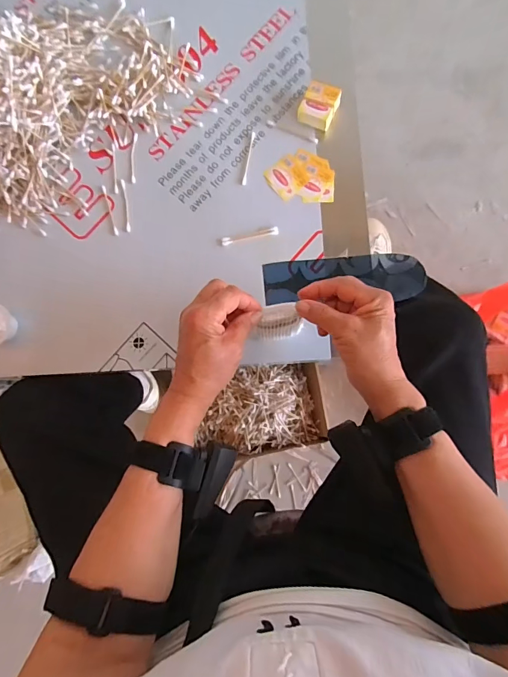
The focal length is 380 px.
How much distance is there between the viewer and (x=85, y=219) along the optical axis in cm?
50.6

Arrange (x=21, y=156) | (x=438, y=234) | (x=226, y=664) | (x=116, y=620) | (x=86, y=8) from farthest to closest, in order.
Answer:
1. (x=438, y=234)
2. (x=86, y=8)
3. (x=21, y=156)
4. (x=116, y=620)
5. (x=226, y=664)

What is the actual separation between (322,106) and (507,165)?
69.3cm

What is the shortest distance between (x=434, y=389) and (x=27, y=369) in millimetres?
519

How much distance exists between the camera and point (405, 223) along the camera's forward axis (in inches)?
36.84

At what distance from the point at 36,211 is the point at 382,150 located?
0.802 m

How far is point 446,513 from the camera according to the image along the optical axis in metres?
0.289

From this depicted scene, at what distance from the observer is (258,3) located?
526mm

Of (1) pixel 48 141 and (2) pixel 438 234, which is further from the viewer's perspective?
(2) pixel 438 234

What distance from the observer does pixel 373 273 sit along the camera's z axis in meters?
0.464

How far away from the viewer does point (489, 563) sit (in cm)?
26.4

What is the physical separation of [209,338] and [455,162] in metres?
0.898

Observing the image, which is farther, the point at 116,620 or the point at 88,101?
the point at 88,101

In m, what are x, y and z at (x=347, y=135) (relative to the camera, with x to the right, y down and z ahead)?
(0.119, -0.258, 0.487)

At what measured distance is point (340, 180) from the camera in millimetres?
484

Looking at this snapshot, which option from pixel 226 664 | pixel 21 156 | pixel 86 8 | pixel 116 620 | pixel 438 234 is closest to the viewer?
pixel 226 664

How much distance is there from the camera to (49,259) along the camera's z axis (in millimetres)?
508

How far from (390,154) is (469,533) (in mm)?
911

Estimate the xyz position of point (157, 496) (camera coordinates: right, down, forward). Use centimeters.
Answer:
(-7.9, 13.0, 31.5)

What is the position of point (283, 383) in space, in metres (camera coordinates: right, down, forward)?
(0.065, 0.098, 0.841)

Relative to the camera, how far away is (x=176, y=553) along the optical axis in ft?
1.072

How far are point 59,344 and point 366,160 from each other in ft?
2.708

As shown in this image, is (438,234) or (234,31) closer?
(234,31)
